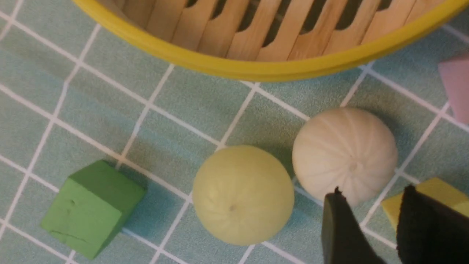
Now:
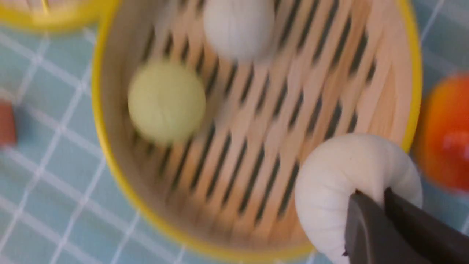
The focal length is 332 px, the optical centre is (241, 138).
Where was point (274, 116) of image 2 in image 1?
out of view
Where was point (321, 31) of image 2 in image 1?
out of view
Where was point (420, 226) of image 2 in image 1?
on the gripper
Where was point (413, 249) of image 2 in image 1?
on the gripper
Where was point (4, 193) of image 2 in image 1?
out of view
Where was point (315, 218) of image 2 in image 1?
moved
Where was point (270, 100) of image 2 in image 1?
out of view
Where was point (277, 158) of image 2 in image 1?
out of view
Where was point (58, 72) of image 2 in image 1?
out of view
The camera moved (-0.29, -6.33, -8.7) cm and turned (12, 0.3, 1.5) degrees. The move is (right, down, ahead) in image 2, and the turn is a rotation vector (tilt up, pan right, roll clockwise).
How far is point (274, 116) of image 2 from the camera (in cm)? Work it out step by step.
Same point in image 1: out of view, so can't triangulate
Depth by eye: about 25.9 cm
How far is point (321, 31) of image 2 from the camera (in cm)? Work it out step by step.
Same point in image 1: out of view, so can't triangulate
Depth by eye: about 25.0 cm
